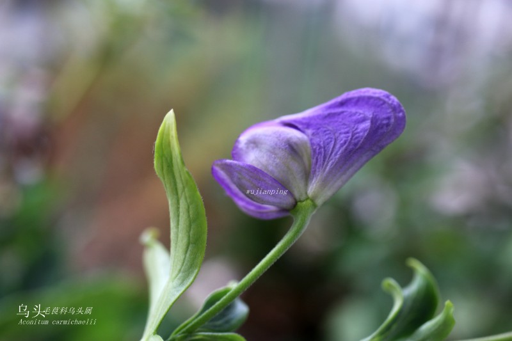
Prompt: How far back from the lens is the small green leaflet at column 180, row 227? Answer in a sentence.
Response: The camera is 5.1 in from the small green leaflet at column 180, row 227.

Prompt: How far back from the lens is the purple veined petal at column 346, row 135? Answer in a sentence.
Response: The camera is 5.4 in from the purple veined petal at column 346, row 135.

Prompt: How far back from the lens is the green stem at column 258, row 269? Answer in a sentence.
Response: The camera is 4.8 in from the green stem at column 258, row 269.

